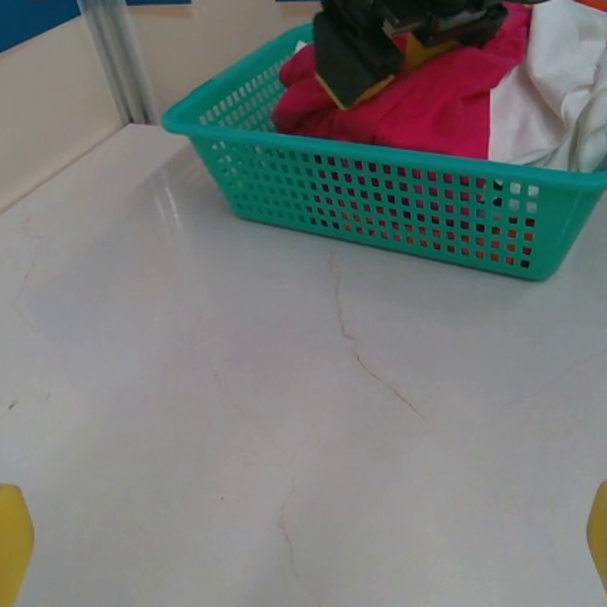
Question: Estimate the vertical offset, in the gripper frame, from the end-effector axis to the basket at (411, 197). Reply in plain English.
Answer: For the arm to point straight at the basket at (411, 197), its up/down shift in the gripper frame is 3.1 centimeters down.

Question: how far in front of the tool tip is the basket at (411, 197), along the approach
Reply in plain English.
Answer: Along the tool axis, the basket at (411, 197) sits beyond the tool tip by 31.3 centimeters.

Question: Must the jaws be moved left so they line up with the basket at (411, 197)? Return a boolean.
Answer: False

